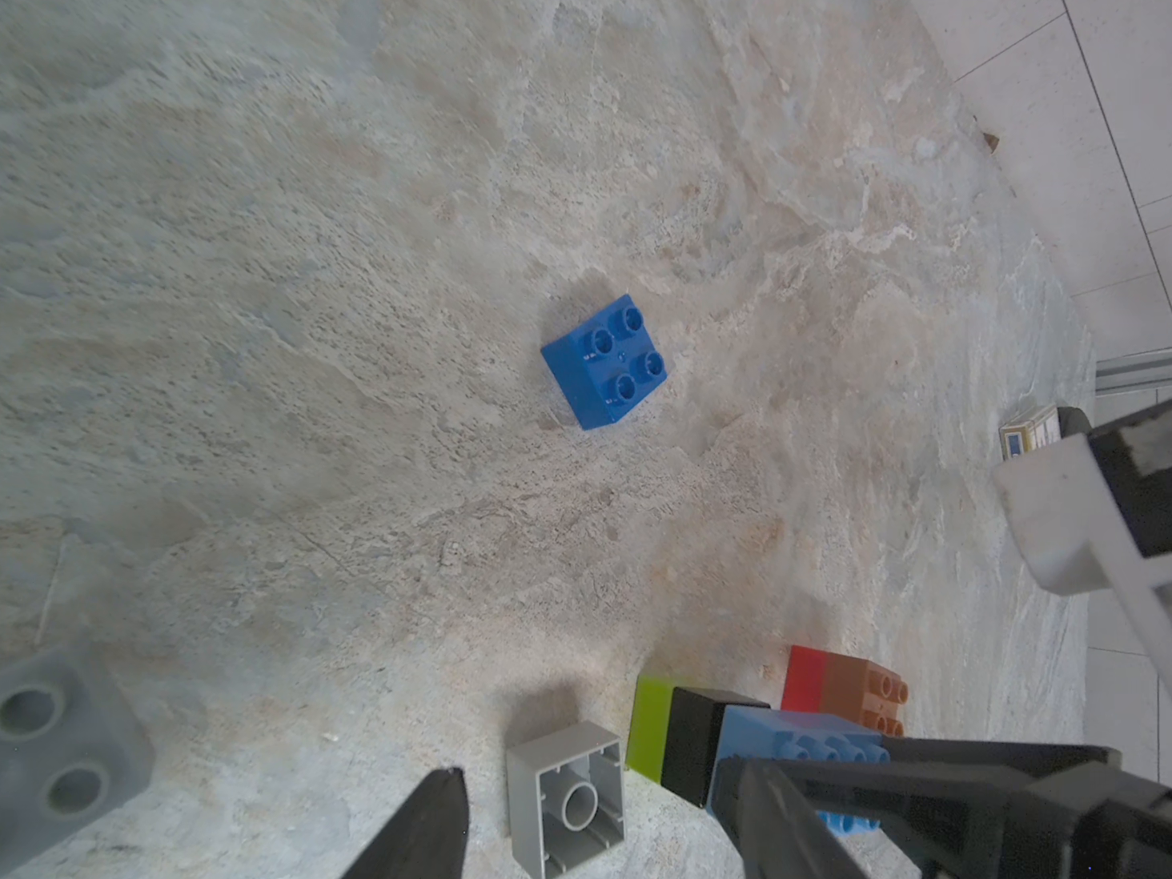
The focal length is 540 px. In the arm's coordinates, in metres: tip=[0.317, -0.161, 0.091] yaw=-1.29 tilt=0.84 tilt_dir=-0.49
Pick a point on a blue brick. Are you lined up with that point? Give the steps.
Blue brick: pixel (604, 364)
Spot straight below the gripper: (443, 691)
Offset right in the image ≈ 0.044 m
Offset up in the image ≈ 0.094 m
Image right, in the arm's axes = (cos(yaw), sin(yaw)) = (cos(-1.29), sin(-1.29)) = (0.277, -0.961)
Image up, in the arm's axes = (-sin(yaw), cos(yaw)) = (0.961, 0.277)
Move = offset right · image right + offset up · image up = 0.044 · (0.277, -0.961) + 0.094 · (0.961, 0.277) = (0.103, -0.016) m
New position = tip + move = (0.317, -0.161) + (0.103, -0.016) = (0.420, -0.177) m
Distance to move = √(0.103² + (-0.016)²) = 0.104 m
Lined up (within 0.02 m)? 0.104 ≥ 0.02, so no
